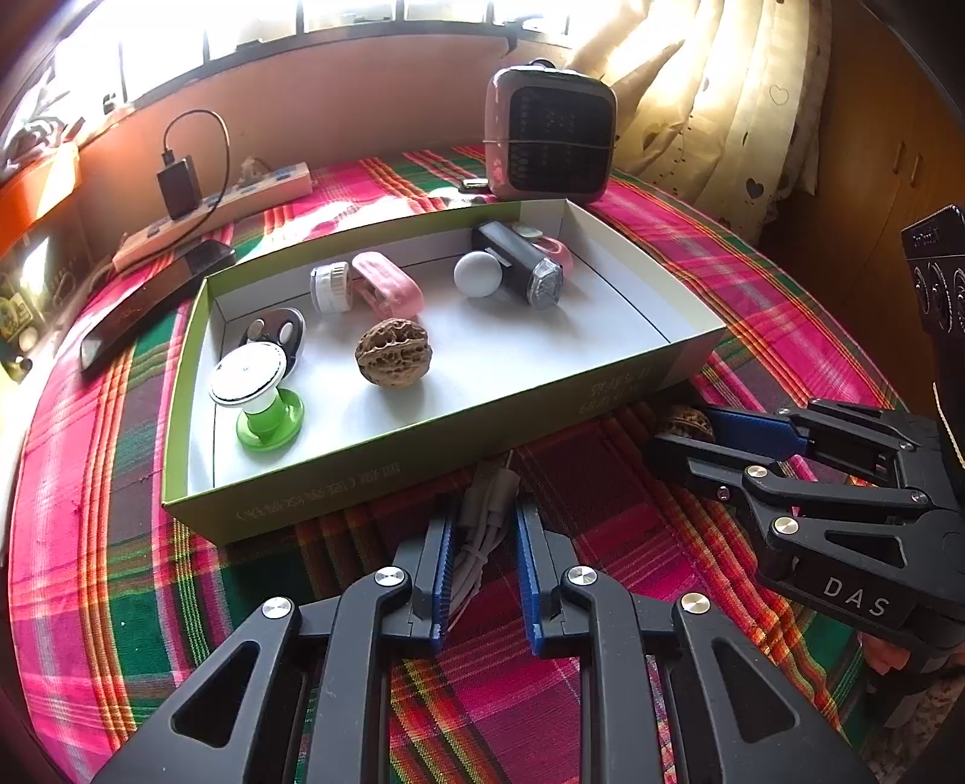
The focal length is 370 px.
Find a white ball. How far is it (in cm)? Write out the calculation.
Location: (477, 273)
Endpoints: (453, 274), (502, 274)
Apparent size = 502 - 453 = 49 px
Actual size ≈ 2.6 cm
Distance = focal length × actual size / apparent size = 370 × 2.6 / 49 = 19.6 cm
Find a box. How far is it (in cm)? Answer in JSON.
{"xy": [514, 374], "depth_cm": 17.0}
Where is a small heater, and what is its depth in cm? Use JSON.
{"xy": [550, 123], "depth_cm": 23.7}
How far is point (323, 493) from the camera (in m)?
0.109
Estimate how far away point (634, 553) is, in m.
0.122
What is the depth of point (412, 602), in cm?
7.4
